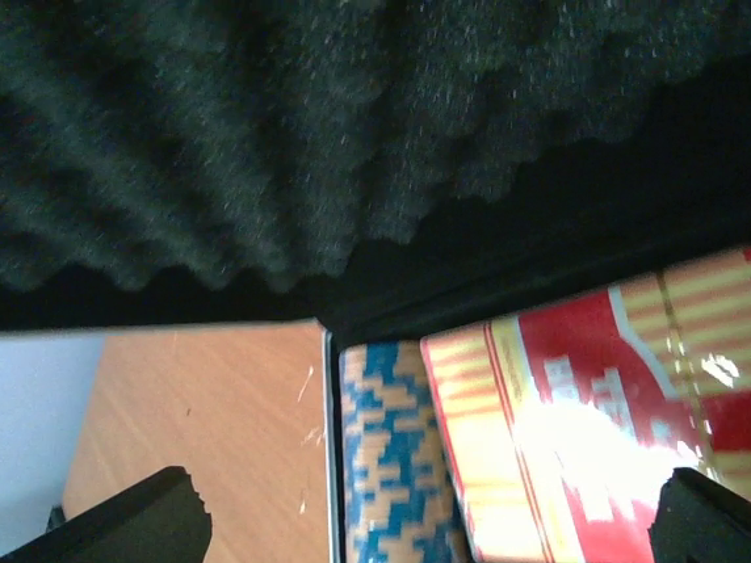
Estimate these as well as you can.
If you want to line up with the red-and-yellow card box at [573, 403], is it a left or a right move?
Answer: right
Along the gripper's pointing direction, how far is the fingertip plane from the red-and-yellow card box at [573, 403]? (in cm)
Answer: 3.0
